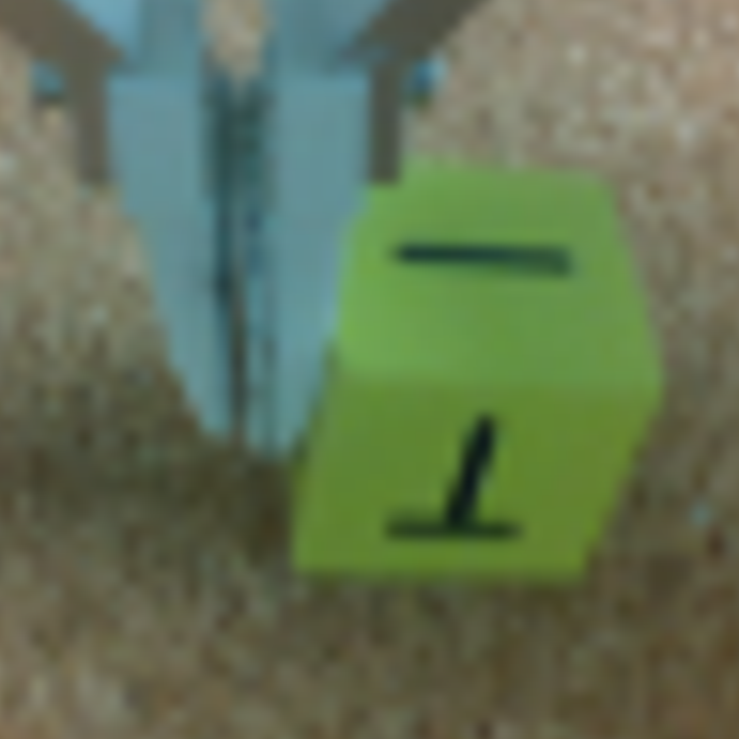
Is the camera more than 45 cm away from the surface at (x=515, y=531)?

No.

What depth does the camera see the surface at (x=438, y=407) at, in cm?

The depth is 16.9 cm.

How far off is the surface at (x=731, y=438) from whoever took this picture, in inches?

8.3 in from the camera.

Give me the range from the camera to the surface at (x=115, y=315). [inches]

Close to 8.4 in.

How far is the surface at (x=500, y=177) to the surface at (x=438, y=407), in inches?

approx 1.2 in

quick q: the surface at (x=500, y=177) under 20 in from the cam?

Yes.

